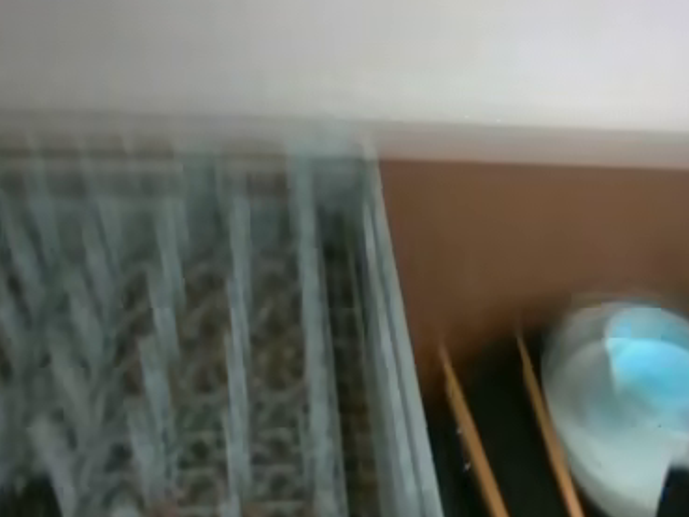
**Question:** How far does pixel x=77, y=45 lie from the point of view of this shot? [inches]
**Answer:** Approx. 24.4 in.

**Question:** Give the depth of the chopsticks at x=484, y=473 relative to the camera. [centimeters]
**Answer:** Approx. 43.0 cm.

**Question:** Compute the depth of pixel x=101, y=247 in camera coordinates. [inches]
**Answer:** Approx. 20.2 in.

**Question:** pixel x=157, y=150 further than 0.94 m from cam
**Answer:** Nope.

